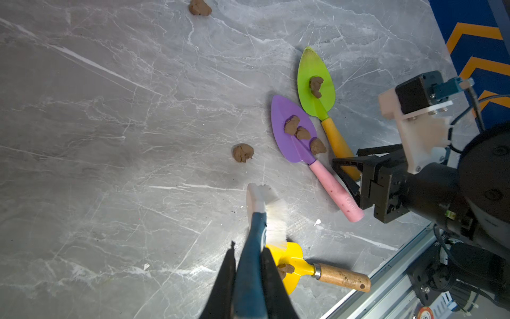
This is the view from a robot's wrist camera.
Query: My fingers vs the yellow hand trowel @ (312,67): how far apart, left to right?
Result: right by 10.5 cm
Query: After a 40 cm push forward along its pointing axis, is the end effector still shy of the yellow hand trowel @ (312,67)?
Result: no
